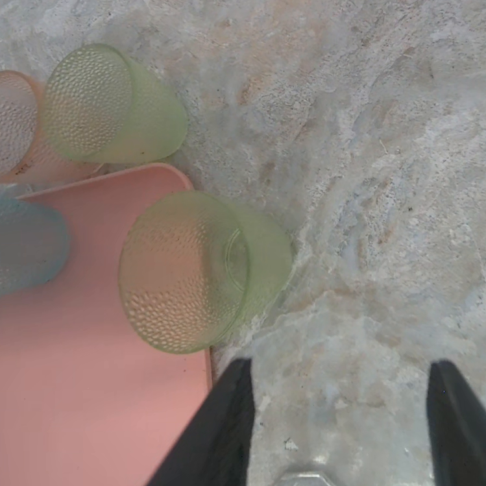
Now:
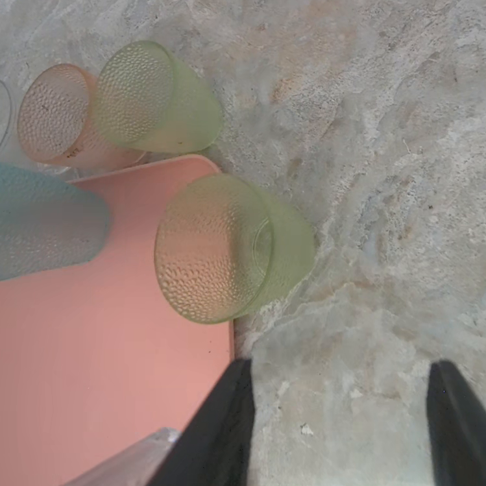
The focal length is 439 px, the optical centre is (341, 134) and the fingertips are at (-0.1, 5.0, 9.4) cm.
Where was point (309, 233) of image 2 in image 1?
[286, 242]
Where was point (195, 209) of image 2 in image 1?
[161, 227]
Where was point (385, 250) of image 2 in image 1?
[365, 255]
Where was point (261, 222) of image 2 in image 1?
[233, 232]
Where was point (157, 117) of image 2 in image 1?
[115, 126]
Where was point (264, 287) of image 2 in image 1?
[242, 306]
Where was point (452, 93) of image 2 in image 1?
[428, 89]
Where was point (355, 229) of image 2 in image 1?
[334, 234]
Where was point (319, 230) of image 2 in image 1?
[296, 237]
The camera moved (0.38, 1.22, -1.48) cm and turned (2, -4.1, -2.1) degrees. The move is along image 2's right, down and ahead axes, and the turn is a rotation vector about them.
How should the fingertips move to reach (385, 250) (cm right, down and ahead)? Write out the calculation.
Match in image 1: (365, 255)
Lens distortion: small
Corrected for the turn = (365, 255) rotated by (-2, 4.1, 2.1) degrees = (392, 274)
Shift in y = 274 - 250 = 24 px
Pixels from centre = 274 - 134 = 140 px
Depth = (focal length × move down - pixels from centre × move ahead) / shift = (439 × 1.22 - 140 × (-1.48)) / 24 = (535.58 - (-207.2)) / 24 = 742.78 / 24 = 30.9 cm
Right of the camera ≈ 3.1 cm
Down from the camera ≈ 7.6 cm
Offset = (right, down, depth) - fingertips = (3.1, 7.6, 30.9) - (-0.1, 5.0, 9.4) = (3.2, 2.6, 21.5) cm
If I closed now, would that point be between the fingertips? no
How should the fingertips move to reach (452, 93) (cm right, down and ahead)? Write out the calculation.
Match in image 1: (428, 89)
Lens distortion: small
Corrected for the turn = (428, 89) rotated by (-2, 4.1, 2.1) degrees = (462, 108)
Shift in y = 108 - 93 = 15 px
Pixels from centre = 108 - 134 = -26 px
Depth = (focal length × move down - pixels from centre × move ahead) / shift = (439 × 1.22 - (-26) × (-1.48)) / 15 = (535.58 - 38.48) / 15 = 497.1 / 15 = 33.1 cm
Right of the camera = (x - centre x) × depth / focal length = (452 - 341) × 33.1 / 439 = 8.4 cm
Down from the camera = (y - centre y) × depth / focal length = (93 - 134) × 33.1 / 439 = -3.1 cm
Offset = (right, down, depth) - fingertips = (8.4, -3.1, 33.1) - (-0.1, 5.0, 9.4) = (8.5, -8.1, 23.7) cm
If I closed now, would that point be between the fingertips? no
